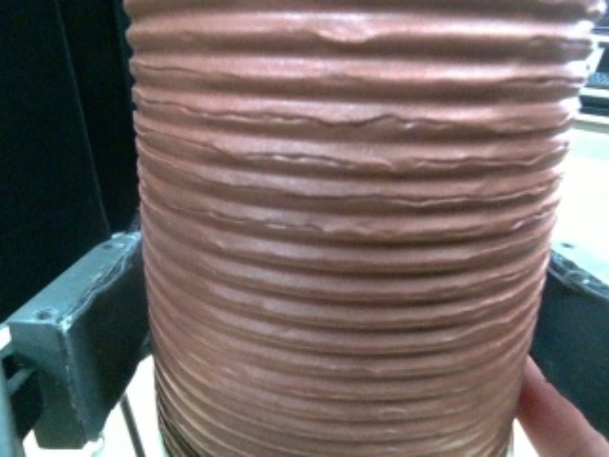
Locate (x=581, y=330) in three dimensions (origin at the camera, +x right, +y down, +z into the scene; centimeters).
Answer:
(4.9, 1.8, 7.3)

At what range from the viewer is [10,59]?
0.92 m

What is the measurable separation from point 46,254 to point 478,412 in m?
1.29

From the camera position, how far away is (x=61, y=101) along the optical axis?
1.07m

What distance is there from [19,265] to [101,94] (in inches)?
20.81

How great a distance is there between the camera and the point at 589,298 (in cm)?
7.1

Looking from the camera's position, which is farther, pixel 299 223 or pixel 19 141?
pixel 19 141

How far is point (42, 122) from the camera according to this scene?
1031 mm

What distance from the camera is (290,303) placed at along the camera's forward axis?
5.3 cm

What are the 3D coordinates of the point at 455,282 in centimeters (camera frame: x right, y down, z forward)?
(2.0, 0.7, 5.5)

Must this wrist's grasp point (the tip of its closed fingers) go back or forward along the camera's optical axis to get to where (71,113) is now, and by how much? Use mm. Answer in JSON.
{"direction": "forward", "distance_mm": 997}

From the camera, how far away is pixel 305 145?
4.7 centimetres

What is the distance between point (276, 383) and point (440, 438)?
0.03 meters

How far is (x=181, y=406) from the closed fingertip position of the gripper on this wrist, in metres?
0.06

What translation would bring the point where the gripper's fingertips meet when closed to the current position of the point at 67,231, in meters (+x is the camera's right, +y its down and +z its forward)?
(-0.693, 0.002, 1.069)

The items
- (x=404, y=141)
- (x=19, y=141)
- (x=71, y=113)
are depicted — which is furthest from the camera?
(x=71, y=113)

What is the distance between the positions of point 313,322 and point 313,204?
16 mm

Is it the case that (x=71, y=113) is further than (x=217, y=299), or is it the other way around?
(x=71, y=113)

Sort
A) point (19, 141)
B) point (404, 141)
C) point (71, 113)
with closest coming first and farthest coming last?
1. point (404, 141)
2. point (19, 141)
3. point (71, 113)

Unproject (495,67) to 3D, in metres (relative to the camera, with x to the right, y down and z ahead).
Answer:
(0.022, -0.019, 0.048)

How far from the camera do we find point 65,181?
1.14 meters

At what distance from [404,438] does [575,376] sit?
0.04m

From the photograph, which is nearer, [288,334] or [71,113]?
[288,334]

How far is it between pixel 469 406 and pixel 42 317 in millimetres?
67

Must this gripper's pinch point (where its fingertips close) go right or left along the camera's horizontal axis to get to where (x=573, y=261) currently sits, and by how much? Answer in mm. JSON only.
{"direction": "right", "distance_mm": 44}

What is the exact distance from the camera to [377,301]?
0.173 ft

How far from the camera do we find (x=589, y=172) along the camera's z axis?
1.23 meters
